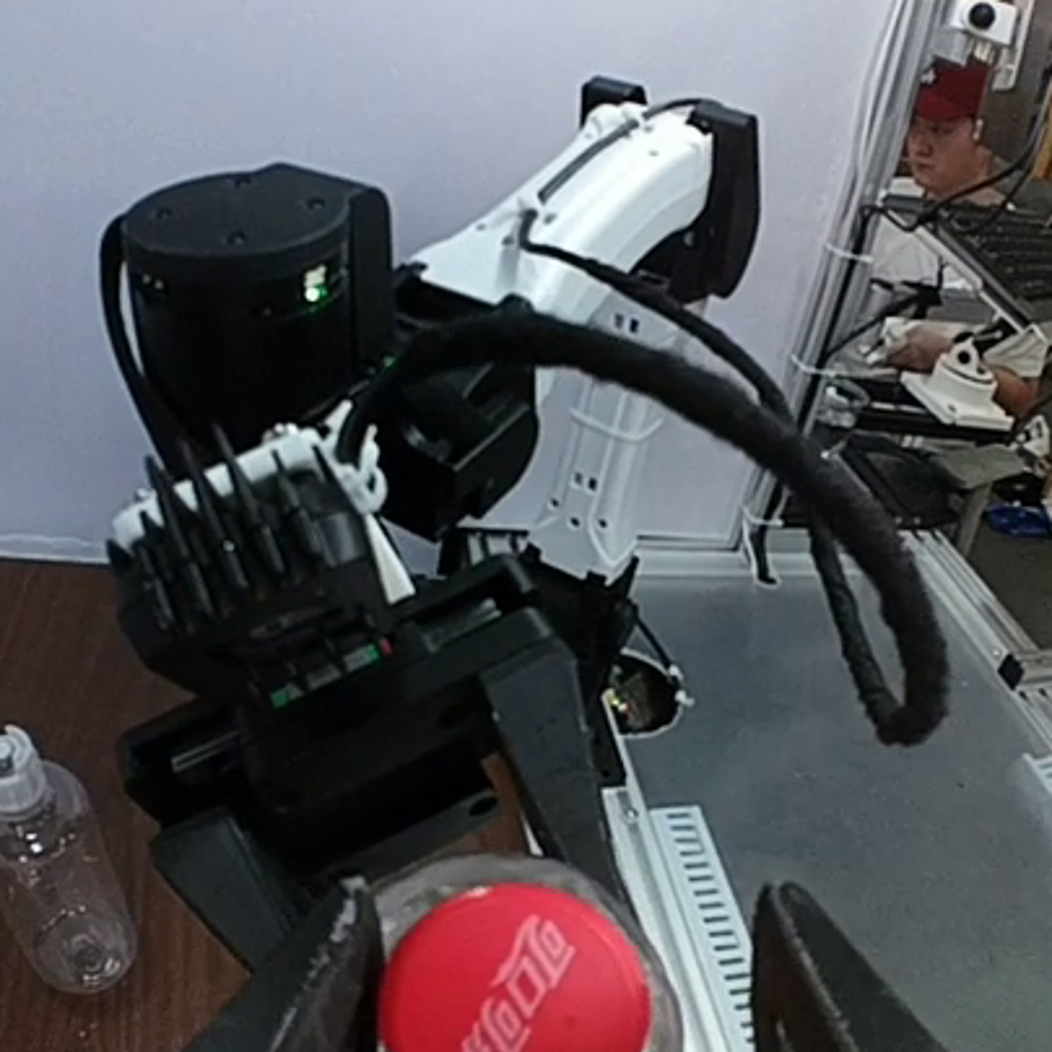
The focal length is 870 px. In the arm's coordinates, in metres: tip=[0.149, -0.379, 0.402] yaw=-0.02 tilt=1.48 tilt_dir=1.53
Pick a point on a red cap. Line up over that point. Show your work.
Red cap: pixel (520, 977)
Going straight down, the gripper lands at: (568, 925)
Offset right in the image ≈ -0.007 m
Offset up in the image ≈ -0.013 m
Image right, in the arm's axes = (cos(yaw), sin(yaw)) = (cos(-0.02), sin(-0.02)) = (1.000, -0.020)
Image up, in the arm's axes = (-sin(yaw), cos(yaw)) = (0.020, 1.000)
Move = offset right × image right + offset up × image up = -0.007 × (1.000, -0.020) + (-0.013) × (0.020, 1.000) = (-0.007, -0.013) m
Target = tip + move = (0.149, -0.379) + (-0.007, -0.013) = (0.142, -0.392) m
Length of the move = √((-0.007)² + (-0.013)²) = 0.015 m
Lined up to begin with (within 0.02 m)? 0.015 < 0.02, so yes
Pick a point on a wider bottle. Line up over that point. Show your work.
Wider bottle: pixel (29, 824)
Going straight down, the gripper lands at: (568, 925)
Offset right in the image ≈ -0.210 m
Offset up in the image ≈ 0.148 m
Image right, in the arm's axes = (cos(yaw), sin(yaw)) = (cos(-0.02), sin(-0.02)) = (1.000, -0.020)
Image up, in the arm's axes = (-sin(yaw), cos(yaw)) = (0.020, 1.000)
Move = offset right × image right + offset up × image up = -0.210 × (1.000, -0.020) + 0.148 × (0.020, 1.000) = (-0.207, 0.152) m
Target = tip + move = (0.149, -0.379) + (-0.207, 0.152) = (-0.058, -0.227) m
Length of the move = √((-0.207)² + 0.152²) = 0.257 m
Lined up to begin with (within 0.02 m)? 0.257 ≥ 0.02, so no
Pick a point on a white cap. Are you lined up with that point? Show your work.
White cap: pixel (6, 770)
Going straight down, the gripper lands at: (568, 925)
Offset right in the image ≈ -0.215 m
Offset up in the image ≈ 0.153 m
Image right, in the arm's axes = (cos(yaw), sin(yaw)) = (cos(-0.02), sin(-0.02)) = (1.000, -0.020)
Image up, in the arm's axes = (-sin(yaw), cos(yaw)) = (0.020, 1.000)
Move = offset right × image right + offset up × image up = -0.215 × (1.000, -0.020) + 0.153 × (0.020, 1.000) = (-0.212, 0.157) m
Target = tip + move = (0.149, -0.379) + (-0.212, 0.157) = (-0.063, -0.222) m
Length of the move = √((-0.212)² + 0.157²) = 0.264 m
Lined up (within 0.02 m)? 0.264 ≥ 0.02, so no
